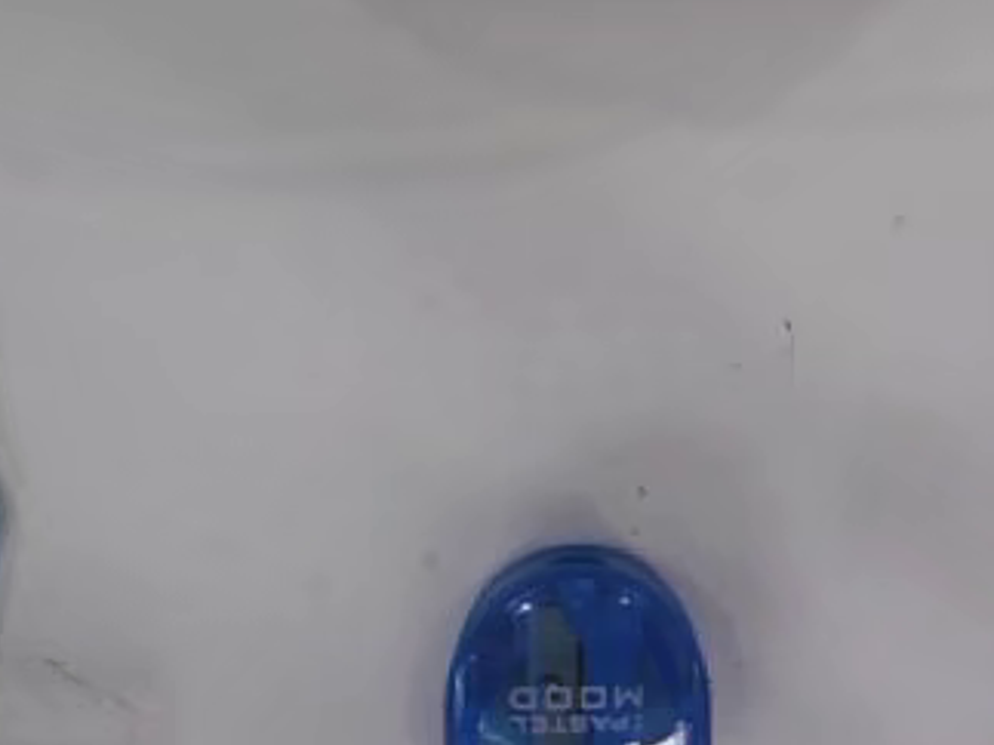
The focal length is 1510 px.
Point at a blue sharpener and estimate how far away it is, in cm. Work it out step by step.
Location: (583, 700)
Edge pixels: (447, 694), (709, 694)
Size in the image = 709 - 447 = 262 px
Real size ≈ 3.5 cm
Depth = focal length × real size / size in the image = 1510 × 3.5 / 262 = 20.2 cm
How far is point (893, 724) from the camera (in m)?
0.225
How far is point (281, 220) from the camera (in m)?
0.207
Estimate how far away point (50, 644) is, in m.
0.213
